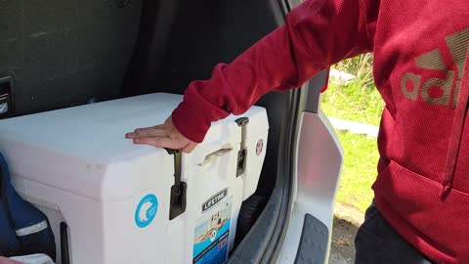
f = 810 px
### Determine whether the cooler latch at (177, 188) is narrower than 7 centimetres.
yes

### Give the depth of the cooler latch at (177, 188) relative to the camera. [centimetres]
171.2

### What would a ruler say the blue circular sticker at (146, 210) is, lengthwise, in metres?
0.070

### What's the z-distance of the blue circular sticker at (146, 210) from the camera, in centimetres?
160.5

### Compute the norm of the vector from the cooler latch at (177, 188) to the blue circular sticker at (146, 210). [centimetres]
12.5

